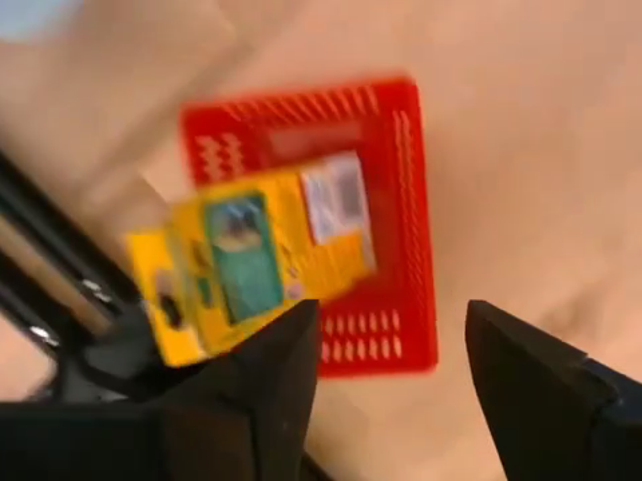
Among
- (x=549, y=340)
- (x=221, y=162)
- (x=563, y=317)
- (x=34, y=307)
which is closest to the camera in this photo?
(x=549, y=340)

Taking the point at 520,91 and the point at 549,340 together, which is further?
the point at 520,91

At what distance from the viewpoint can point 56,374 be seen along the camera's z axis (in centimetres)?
29.8

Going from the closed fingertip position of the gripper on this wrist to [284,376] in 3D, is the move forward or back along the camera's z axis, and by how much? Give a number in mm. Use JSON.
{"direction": "back", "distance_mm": 39}

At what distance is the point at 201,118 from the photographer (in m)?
0.210

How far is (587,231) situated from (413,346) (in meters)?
0.129

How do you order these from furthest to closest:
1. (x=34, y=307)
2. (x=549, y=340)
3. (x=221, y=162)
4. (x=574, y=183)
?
(x=34, y=307), (x=574, y=183), (x=221, y=162), (x=549, y=340)

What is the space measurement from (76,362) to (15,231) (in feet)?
0.317

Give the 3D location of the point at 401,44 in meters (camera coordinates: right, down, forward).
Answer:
(0.045, -0.109, 0.238)

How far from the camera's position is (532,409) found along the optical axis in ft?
0.230

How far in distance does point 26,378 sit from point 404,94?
0.337 metres

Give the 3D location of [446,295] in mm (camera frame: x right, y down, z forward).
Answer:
(81, 36, 275)

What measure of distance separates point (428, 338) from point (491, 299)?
0.216 ft

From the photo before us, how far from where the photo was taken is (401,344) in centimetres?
24.1

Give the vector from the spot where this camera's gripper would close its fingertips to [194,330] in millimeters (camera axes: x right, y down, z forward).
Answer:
(-76, 22, 97)

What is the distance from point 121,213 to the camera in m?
0.289

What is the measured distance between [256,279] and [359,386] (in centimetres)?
13.5

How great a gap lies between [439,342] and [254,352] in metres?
0.233

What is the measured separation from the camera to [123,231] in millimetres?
292

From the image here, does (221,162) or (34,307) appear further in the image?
(34,307)

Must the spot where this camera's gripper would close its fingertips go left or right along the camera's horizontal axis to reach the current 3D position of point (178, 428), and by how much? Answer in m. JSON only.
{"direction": "left", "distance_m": 0.030}

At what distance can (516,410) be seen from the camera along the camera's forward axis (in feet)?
0.249

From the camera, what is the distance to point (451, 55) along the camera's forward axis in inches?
9.29

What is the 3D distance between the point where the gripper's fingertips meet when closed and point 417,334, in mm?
141

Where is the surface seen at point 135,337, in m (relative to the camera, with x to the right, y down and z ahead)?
(-0.116, 0.061, 0.280)

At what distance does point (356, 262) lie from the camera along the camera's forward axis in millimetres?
259

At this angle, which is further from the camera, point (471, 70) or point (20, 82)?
point (20, 82)
